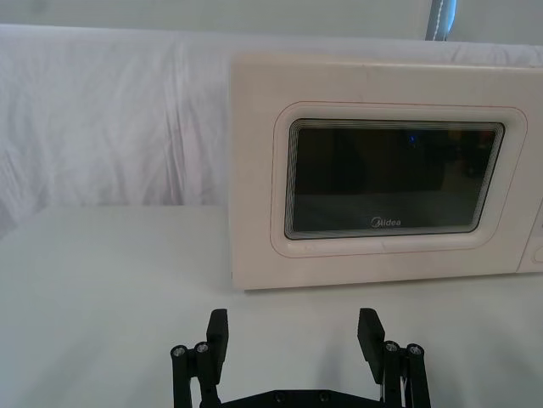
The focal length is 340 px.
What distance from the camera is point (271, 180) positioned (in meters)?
0.322

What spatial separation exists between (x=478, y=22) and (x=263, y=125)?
873 millimetres

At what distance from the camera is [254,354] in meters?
0.311

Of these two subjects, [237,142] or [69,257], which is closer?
[237,142]

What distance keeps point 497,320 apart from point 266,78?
0.344 metres

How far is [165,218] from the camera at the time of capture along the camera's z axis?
1.930 feet

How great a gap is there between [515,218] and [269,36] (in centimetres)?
49.6

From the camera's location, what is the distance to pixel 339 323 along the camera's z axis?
35.0cm

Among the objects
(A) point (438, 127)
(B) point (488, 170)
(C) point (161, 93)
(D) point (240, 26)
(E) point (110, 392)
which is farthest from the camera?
(D) point (240, 26)

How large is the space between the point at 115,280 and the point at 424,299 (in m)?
0.372

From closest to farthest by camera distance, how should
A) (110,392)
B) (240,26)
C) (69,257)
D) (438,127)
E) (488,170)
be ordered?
(110,392) → (438,127) → (488,170) → (69,257) → (240,26)

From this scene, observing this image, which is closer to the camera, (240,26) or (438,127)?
(438,127)

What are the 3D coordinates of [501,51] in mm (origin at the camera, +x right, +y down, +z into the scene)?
(453, -304, 662)

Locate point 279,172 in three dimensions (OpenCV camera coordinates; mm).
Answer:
(5, -30, 321)

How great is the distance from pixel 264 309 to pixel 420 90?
271 mm

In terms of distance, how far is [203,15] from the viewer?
790 mm

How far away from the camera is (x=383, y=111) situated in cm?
31.1

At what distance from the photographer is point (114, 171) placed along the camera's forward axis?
67.3cm

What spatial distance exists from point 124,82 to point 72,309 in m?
0.428

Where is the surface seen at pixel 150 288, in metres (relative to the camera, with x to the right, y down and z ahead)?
(-0.148, 0.101, 0.402)

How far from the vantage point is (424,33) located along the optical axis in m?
0.857

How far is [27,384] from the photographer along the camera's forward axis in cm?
27.8

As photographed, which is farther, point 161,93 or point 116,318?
point 161,93
